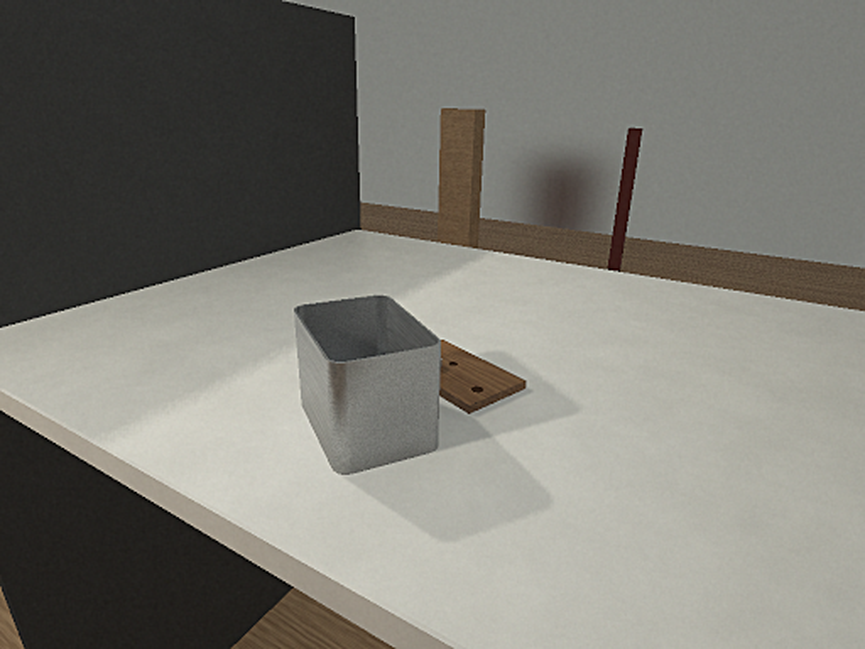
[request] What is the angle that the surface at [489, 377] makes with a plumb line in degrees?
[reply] 90
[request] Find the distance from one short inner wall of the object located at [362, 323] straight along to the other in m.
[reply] 0.120
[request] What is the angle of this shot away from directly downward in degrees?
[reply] 68
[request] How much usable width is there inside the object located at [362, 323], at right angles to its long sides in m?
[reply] 0.084
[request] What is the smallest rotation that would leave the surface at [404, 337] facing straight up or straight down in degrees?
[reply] 90
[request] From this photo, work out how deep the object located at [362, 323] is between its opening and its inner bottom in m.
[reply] 0.090
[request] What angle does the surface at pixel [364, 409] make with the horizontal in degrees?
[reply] 90
